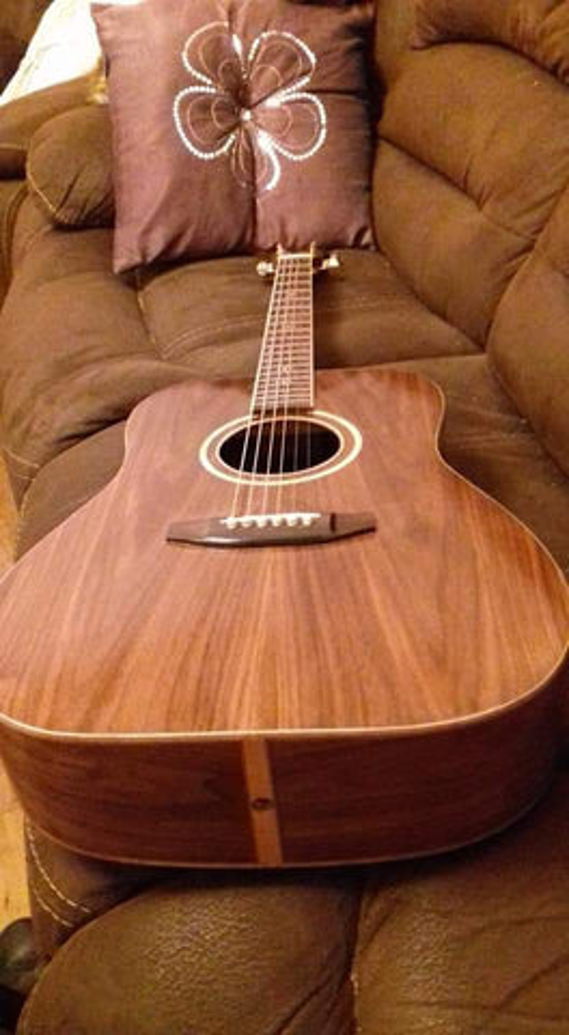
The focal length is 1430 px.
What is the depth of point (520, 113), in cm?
163.8
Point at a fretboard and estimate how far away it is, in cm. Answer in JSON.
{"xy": [287, 339], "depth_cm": 155.7}
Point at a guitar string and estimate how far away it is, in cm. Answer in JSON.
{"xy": [253, 419], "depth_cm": 138.1}
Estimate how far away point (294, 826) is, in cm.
110.1
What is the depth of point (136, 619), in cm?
116.0
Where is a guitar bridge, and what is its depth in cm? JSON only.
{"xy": [270, 529], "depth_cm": 121.3}
